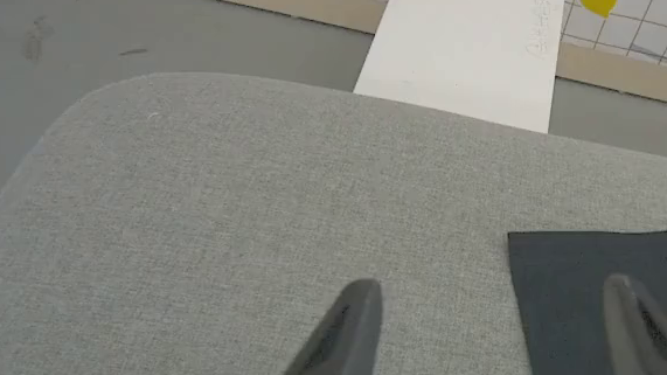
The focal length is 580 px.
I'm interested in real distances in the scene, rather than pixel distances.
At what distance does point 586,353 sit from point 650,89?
0.725 metres

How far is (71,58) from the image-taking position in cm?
95.8

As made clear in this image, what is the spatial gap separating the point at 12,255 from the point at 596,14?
0.736 meters

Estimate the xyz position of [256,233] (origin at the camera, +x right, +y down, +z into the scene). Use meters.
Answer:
(-0.038, 0.023, 0.309)

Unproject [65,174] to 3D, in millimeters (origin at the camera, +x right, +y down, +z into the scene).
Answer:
(-143, -5, 354)

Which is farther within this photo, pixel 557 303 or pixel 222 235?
pixel 222 235

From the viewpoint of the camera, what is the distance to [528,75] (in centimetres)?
67.4

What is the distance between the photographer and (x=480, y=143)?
0.343 metres

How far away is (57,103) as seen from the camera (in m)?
0.902

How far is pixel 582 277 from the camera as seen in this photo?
0.879ft

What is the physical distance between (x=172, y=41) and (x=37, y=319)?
28.67 inches

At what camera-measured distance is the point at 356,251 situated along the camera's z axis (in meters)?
0.294

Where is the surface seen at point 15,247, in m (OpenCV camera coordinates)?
(-0.156, 0.031, 0.324)

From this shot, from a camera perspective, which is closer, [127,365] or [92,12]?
[127,365]

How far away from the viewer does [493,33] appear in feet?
2.363

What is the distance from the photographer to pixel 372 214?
1.014ft

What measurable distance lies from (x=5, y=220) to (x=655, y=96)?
0.843m

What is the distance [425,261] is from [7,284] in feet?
0.659

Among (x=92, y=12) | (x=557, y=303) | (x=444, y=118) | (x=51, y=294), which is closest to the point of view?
(x=557, y=303)

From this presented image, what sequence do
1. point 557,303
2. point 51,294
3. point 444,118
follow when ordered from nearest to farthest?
point 557,303
point 51,294
point 444,118

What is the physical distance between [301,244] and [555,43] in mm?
539

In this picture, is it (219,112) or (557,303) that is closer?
(557,303)

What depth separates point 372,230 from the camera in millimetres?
302
